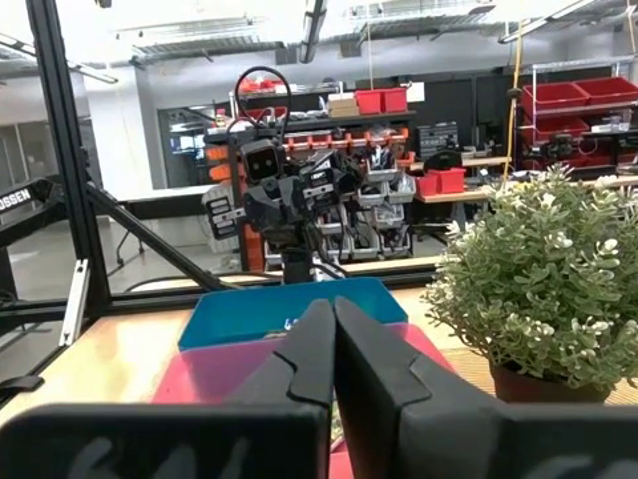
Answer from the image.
Which is closest to the camera between the spot at column 234, row 176 and the spot at column 126, row 92? Use a full sentence.

In the depth comparison of the spot at column 234, row 176 and the spot at column 126, row 92, the closer one is the spot at column 234, row 176.

Depth to the spot at column 60, row 289, please. (in meters) Use a full sentence.

The depth at the spot at column 60, row 289 is 3.10m.

I need to know if the spot at column 270, row 369 is closer than 0.1m to the camera. (yes/no)

Yes.

Give me the depth of the spot at column 5, row 77. (in meters) Use a full sentence.

The spot at column 5, row 77 is at a depth of 3.99m.

Depth-wise, the spot at column 371, row 250 or the spot at column 96, row 261: which comes first? Use a full sentence.

Weighing the spot at column 371, row 250 against the spot at column 96, row 261 for camera distance, the nearer is the spot at column 96, row 261.

